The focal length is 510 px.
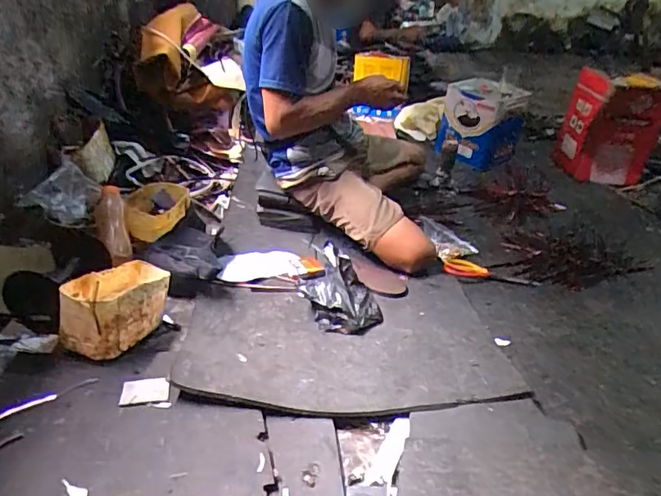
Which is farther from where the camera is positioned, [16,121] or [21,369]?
[16,121]

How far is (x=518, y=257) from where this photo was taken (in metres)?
1.358

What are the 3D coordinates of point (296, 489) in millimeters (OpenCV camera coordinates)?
(-46, 321, 677)

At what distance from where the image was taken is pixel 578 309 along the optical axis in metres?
1.131

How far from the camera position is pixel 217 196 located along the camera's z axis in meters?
1.504

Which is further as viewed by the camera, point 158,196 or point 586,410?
point 158,196

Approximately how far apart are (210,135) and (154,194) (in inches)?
17.16

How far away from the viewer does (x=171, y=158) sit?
5.016 ft

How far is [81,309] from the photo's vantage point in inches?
31.85

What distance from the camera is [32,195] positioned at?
1.168 meters

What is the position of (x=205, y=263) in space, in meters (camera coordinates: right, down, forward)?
(-0.264, 0.034, 1.074)

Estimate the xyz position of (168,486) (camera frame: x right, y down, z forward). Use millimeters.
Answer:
(-208, 307, 654)

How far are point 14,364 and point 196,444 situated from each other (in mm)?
354

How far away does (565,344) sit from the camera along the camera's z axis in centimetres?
100.0

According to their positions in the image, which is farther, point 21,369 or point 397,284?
point 397,284

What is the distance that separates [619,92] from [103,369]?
5.768 feet

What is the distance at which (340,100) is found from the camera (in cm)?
122.7

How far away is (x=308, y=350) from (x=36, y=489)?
475 mm

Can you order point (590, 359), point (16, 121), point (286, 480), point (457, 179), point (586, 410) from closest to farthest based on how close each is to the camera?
point (286, 480) → point (586, 410) → point (590, 359) → point (16, 121) → point (457, 179)

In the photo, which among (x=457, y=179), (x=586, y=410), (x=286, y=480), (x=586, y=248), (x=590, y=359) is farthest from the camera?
(x=457, y=179)

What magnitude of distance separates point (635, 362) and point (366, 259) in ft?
2.058

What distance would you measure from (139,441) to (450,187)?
1.252m

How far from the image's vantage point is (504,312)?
1.118 meters
